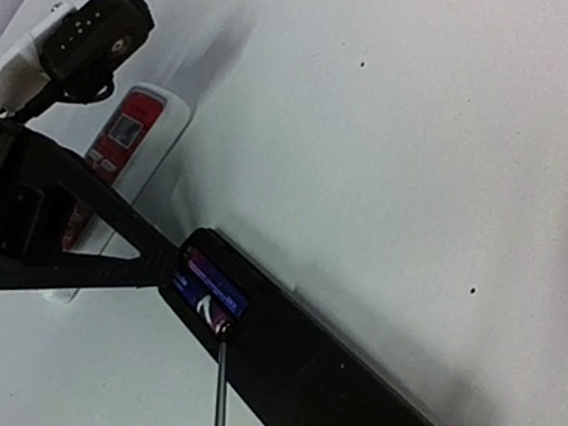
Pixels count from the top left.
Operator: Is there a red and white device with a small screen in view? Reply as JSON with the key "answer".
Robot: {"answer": "yes"}
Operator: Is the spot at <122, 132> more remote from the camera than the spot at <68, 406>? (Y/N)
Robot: Y.
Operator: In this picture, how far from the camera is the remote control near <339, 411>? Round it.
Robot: 15 centimeters.
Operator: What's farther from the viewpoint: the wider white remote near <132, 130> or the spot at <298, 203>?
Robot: The wider white remote near <132, 130>.
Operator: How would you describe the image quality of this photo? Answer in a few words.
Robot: Slightly soft and grainy
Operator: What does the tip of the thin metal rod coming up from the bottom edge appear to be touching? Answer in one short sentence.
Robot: It appears to be touching the end of a battery in the black device.
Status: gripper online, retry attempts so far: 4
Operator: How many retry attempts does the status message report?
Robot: 4 attempts
